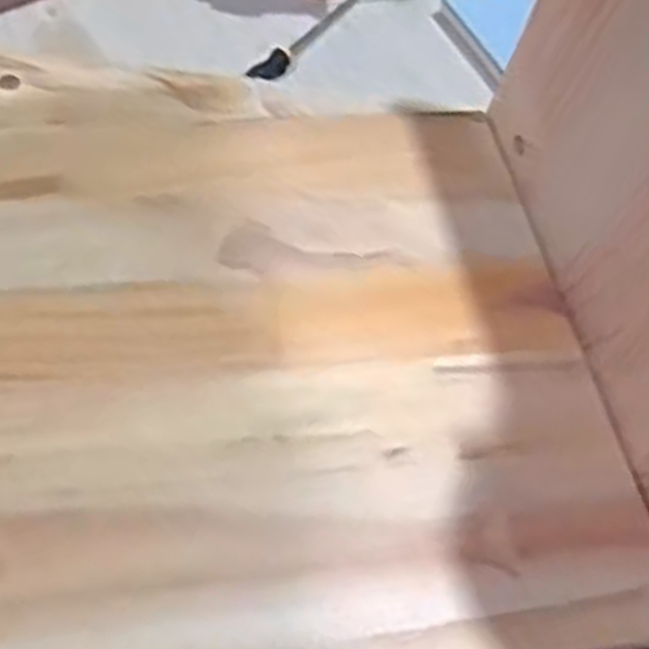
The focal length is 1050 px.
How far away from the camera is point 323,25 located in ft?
2.763

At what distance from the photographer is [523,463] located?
1.819 ft

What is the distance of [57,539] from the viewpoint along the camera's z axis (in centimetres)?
49.3

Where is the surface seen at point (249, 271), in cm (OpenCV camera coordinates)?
(-4.3, -3.1, 59.2)

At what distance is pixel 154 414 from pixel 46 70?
272mm

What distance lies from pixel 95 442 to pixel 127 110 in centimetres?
23.6

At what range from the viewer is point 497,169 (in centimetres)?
66.4

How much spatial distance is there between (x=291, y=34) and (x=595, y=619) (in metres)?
0.516

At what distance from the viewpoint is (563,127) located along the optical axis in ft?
1.990

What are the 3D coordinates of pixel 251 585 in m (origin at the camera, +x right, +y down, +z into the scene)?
(-0.036, 0.121, 0.499)

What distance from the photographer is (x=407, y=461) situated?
1.792 feet

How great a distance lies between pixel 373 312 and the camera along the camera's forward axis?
1.935 feet

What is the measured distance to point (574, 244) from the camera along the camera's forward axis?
60.5cm

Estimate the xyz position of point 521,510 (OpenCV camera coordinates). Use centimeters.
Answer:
(9.6, 9.1, 54.0)

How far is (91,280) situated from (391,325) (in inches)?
6.61

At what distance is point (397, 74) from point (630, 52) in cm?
30.8

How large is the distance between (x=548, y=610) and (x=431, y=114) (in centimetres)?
32.5

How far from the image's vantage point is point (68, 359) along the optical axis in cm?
54.5
